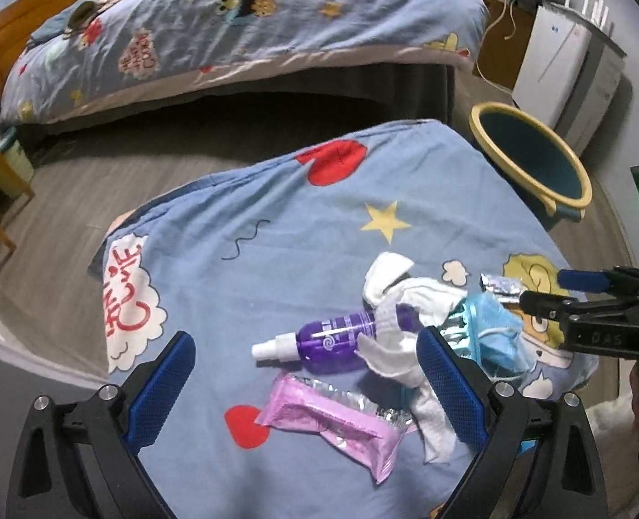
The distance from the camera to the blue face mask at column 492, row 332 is 19.7 cm.
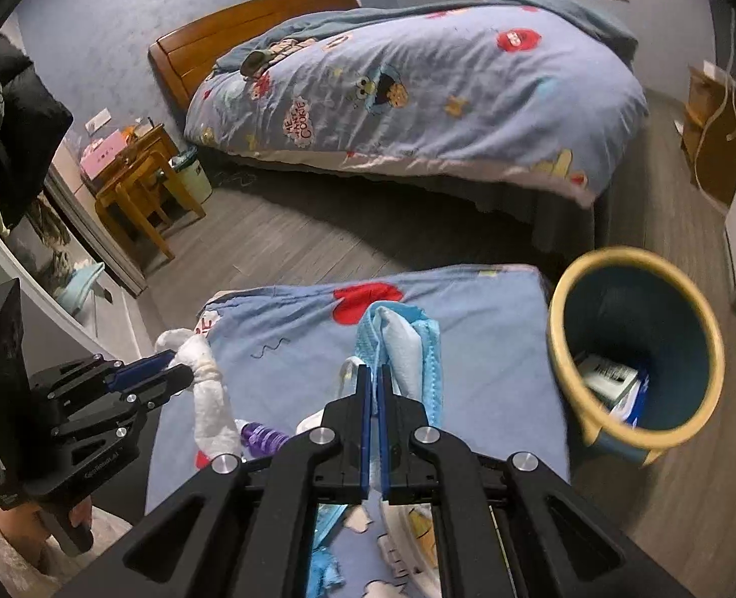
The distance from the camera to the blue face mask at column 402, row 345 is 13.0 cm.
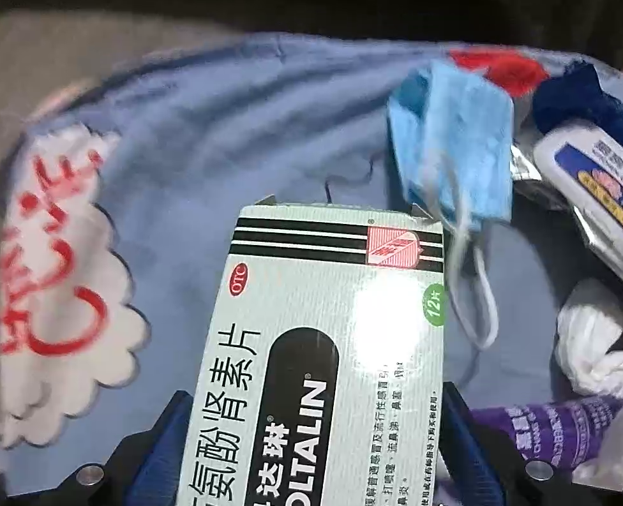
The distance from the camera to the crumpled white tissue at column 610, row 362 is 13.9 cm.
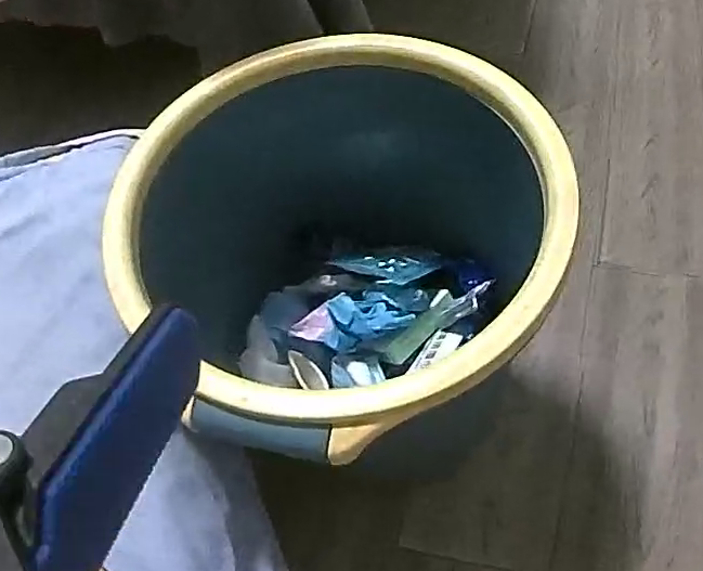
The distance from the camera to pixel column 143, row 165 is 38.1 cm.
